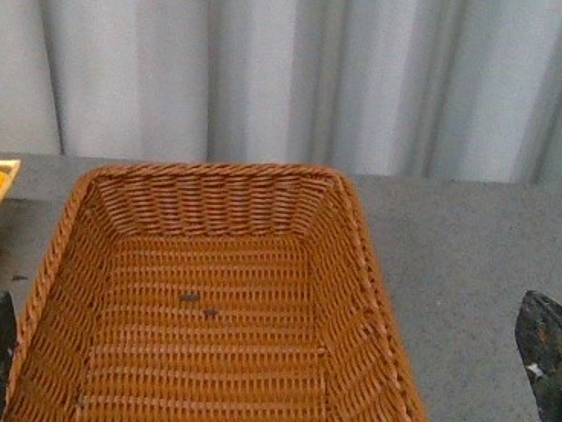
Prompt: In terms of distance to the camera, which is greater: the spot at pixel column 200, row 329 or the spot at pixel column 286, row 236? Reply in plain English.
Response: Comparing how far the spot at pixel column 200, row 329 and the spot at pixel column 286, row 236 are from the camera, the farther is the spot at pixel column 286, row 236.

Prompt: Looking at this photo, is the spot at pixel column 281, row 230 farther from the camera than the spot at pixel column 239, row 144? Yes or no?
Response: No.

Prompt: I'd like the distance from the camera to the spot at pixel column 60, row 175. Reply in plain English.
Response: The spot at pixel column 60, row 175 is at a depth of 0.66 meters.

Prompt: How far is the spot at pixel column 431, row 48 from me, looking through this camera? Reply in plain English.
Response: Measured from the camera, the spot at pixel column 431, row 48 is 0.65 meters away.

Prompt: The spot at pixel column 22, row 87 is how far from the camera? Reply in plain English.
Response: The estimated depth of the spot at pixel column 22, row 87 from the camera is 0.64 meters.

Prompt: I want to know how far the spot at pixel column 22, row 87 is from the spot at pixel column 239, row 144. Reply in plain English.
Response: Straight-line distance, the spot at pixel column 22, row 87 to the spot at pixel column 239, row 144: 0.26 meters.

